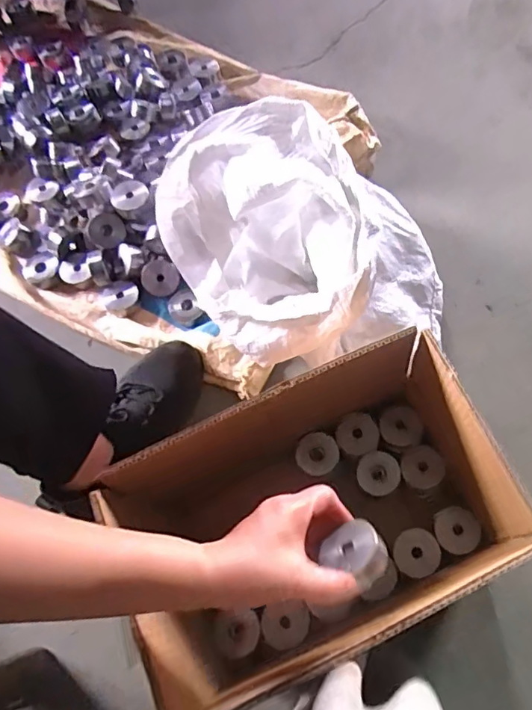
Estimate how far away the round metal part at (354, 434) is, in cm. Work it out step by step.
Endpoints: (357, 412), (357, 457)
Physical size ≈ 5.0 cm
Size in the image = 457 - 412 = 45 px
Focal length ≈ 530 px
Depth = focal length * physical size / size in the image = 530 * 5.0 / 45 = 58.9 cm
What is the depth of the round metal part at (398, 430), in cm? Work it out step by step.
Endpoints: (378, 426), (423, 426)
Physical size ≈ 5.0 cm
Size in the image = 423 - 378 = 45 px
Depth = focal length * physical size / size in the image = 530 * 5.0 / 45 = 58.9 cm
